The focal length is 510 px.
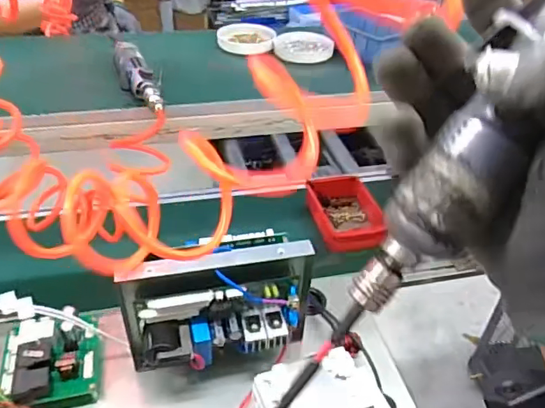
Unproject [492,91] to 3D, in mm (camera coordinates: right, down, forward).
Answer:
(88, -45, 205)

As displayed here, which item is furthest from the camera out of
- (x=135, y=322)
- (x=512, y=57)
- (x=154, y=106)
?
(x=154, y=106)

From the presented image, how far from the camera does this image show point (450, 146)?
0.732ft

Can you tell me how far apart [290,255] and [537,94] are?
30.4 cm

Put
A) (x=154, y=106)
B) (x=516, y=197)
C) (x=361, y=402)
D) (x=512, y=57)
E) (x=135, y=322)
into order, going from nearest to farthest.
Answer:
(x=512, y=57) → (x=516, y=197) → (x=361, y=402) → (x=135, y=322) → (x=154, y=106)

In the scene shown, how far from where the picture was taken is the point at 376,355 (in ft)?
1.757

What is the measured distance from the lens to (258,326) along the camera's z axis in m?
0.492

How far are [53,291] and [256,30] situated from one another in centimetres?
79.5

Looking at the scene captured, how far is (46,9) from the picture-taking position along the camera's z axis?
1.098 metres

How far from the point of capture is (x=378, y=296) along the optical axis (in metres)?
0.238

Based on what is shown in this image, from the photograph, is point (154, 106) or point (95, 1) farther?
point (95, 1)

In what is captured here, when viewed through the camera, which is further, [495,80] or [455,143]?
[455,143]

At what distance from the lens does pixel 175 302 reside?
472mm

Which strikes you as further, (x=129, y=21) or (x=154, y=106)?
(x=129, y=21)

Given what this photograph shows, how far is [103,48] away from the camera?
0.907 metres

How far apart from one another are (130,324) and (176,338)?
0.048m

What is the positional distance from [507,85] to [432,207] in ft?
0.185

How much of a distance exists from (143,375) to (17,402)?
0.119 meters

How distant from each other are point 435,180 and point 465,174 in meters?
0.012

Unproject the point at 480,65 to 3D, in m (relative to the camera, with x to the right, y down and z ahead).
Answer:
(0.084, -0.056, 0.206)

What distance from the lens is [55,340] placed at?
51.7cm

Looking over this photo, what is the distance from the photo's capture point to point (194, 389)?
539 millimetres

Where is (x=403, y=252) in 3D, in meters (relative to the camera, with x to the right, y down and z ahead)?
(0.060, 0.022, 0.235)
